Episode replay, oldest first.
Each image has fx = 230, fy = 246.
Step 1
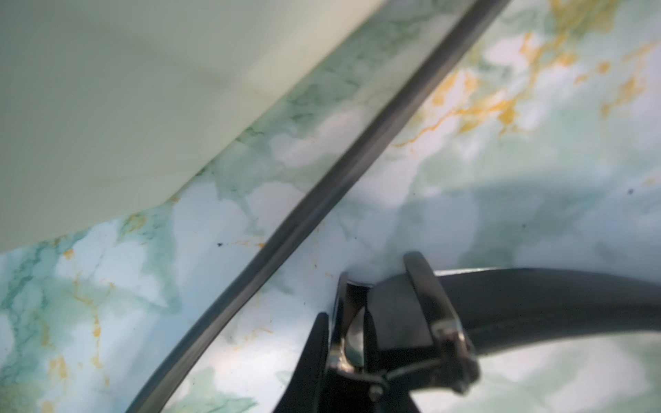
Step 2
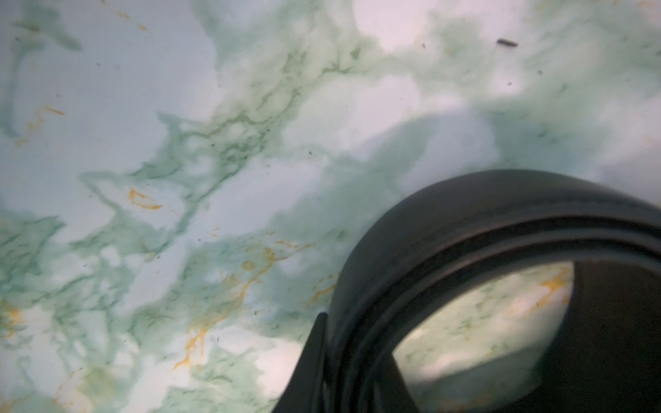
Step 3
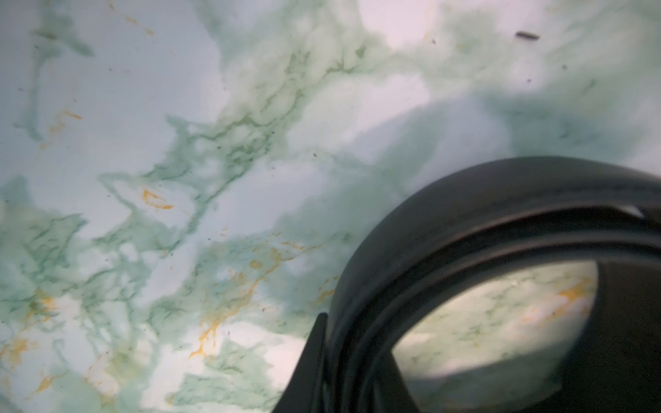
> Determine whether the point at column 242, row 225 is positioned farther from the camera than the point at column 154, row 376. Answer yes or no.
no
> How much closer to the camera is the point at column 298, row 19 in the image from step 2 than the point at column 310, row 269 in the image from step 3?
22 millimeters
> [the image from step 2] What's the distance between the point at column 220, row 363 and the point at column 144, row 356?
35 millimeters
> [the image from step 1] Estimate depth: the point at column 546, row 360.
91 millimeters
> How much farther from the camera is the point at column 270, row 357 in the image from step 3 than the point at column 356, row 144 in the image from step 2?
28 millimeters
